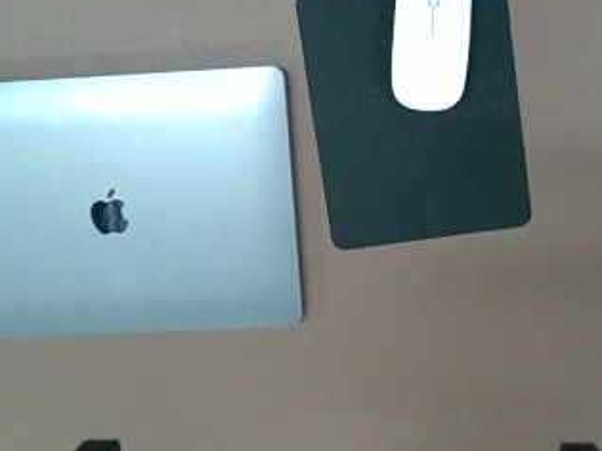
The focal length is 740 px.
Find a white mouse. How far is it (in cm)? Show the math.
Location: (432, 6)
Endpoints: (395, 33), (469, 37)
Span in the image = sqrt((469 - 395)^2 + (37 - 33)^2) = 74 px
Physical span: about 5.6 cm
Depth = focal length * physical span / span in the image = 740 * 5.6 / 74 = 56.0 cm
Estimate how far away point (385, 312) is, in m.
0.622
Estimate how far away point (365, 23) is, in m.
0.583
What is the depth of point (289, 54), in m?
0.587
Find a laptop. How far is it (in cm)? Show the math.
Location: (109, 203)
Endpoints: (96, 78), (112, 333)
Span in the image = sqrt((112 - 96)^2 + (333 - 78)^2) = 256 px
Physical span: about 21.2 cm
Depth = focal length * physical span / span in the image = 740 * 21.2 / 256 = 61.3 cm
